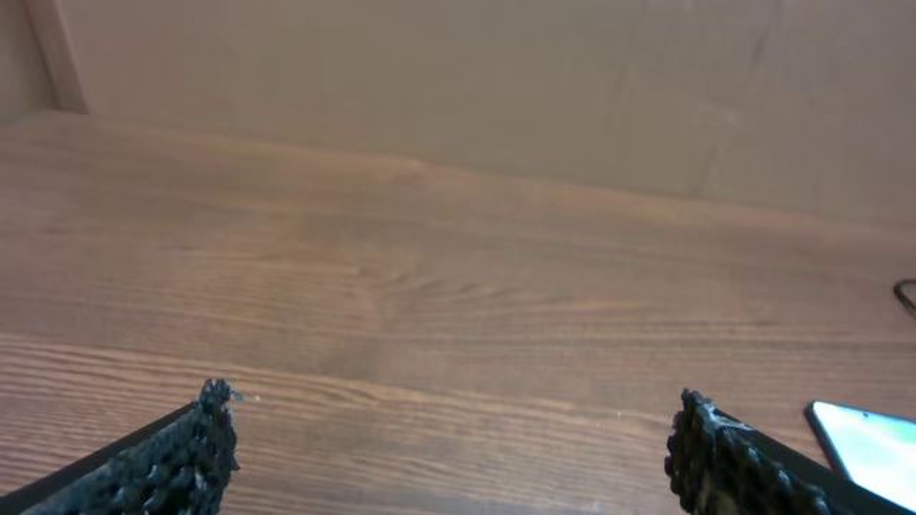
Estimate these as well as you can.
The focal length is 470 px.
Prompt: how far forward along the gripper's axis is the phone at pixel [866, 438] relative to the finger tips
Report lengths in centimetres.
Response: 15.6cm.

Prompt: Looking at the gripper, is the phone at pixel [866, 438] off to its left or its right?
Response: Right.

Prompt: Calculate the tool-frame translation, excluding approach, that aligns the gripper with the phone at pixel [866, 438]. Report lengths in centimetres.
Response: Right by 27.5cm / down by 17.4cm.

